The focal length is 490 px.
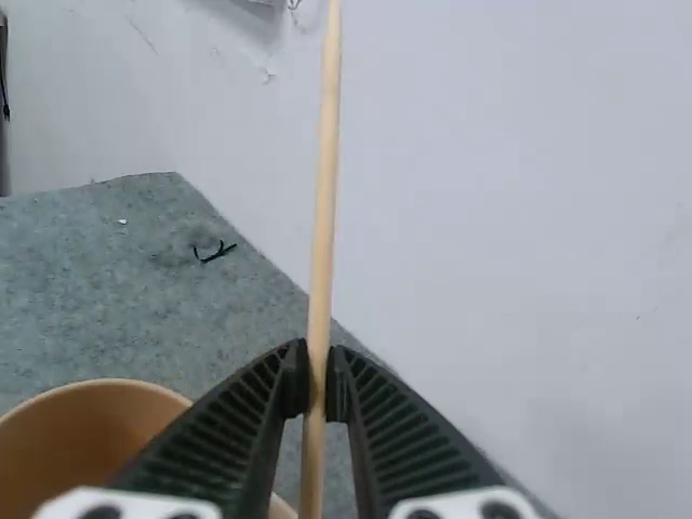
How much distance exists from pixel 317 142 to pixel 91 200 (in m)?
0.248

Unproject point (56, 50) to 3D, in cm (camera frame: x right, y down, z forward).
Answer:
(-49.5, -34.8, 80.6)

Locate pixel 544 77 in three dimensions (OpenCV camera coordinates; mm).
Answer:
(122, -119, 317)

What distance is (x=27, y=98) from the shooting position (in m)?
0.945

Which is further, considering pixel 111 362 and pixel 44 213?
pixel 44 213

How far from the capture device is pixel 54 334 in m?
0.375

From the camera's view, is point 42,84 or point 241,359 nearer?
point 241,359

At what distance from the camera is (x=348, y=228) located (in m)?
0.465

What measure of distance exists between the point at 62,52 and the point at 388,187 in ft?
2.256

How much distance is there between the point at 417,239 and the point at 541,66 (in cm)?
16.0

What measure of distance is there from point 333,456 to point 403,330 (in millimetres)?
135

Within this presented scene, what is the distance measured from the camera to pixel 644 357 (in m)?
0.318

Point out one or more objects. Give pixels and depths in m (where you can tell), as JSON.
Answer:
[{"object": "white wall", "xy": [518, 161], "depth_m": 0.341}, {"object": "paper cup", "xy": [76, 415], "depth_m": 0.175}, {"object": "wooden chopstick", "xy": [323, 161]}]

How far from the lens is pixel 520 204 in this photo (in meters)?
0.348

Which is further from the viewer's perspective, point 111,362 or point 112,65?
point 112,65

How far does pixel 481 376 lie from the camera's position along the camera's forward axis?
40.7 centimetres

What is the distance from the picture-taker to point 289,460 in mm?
351

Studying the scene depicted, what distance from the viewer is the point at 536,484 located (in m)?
0.398
